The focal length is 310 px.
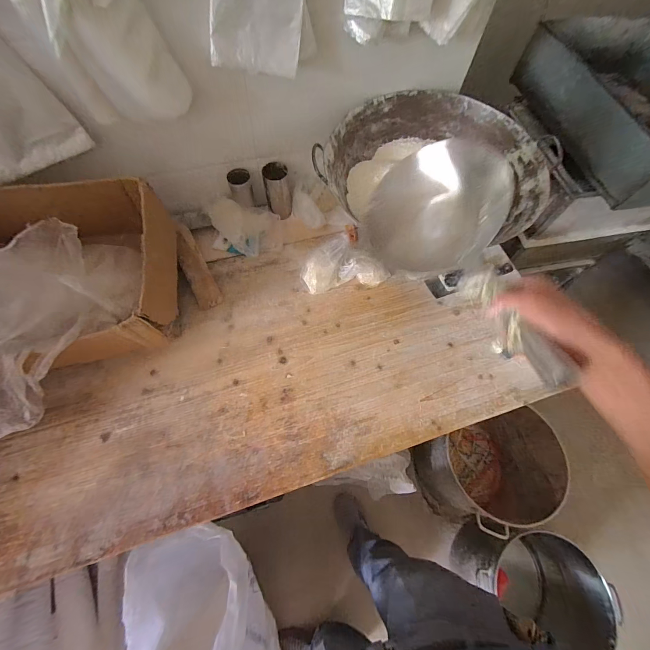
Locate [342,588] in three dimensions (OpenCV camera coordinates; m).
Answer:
(0.063, 0.959, 1.142)

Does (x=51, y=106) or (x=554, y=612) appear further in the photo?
(x=554, y=612)

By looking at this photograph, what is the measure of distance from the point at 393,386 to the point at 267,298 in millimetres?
410

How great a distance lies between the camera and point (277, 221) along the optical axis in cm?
95.9

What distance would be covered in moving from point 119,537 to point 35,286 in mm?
502

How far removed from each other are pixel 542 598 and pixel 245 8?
1.952m

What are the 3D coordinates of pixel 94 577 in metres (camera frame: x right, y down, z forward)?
(-0.665, 0.727, 0.906)

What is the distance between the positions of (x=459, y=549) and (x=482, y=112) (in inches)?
58.37

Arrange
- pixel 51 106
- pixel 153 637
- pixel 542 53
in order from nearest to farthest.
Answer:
pixel 51 106
pixel 153 637
pixel 542 53

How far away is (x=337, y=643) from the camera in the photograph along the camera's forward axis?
0.897 metres

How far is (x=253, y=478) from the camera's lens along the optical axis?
2.241ft

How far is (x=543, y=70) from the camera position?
106.4 centimetres

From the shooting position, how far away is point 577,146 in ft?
3.306

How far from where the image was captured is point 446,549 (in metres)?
1.256

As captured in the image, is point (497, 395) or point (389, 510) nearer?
point (497, 395)

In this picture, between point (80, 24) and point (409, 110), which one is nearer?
point (80, 24)

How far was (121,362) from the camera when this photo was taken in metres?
0.770

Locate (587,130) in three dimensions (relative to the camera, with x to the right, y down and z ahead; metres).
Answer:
(0.816, -0.605, 0.979)

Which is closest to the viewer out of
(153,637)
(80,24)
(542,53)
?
(80,24)

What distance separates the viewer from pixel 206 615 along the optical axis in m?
0.951

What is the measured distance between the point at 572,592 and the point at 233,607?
120.6 centimetres

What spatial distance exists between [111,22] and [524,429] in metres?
1.735

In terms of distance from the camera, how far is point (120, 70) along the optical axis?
56.1 cm
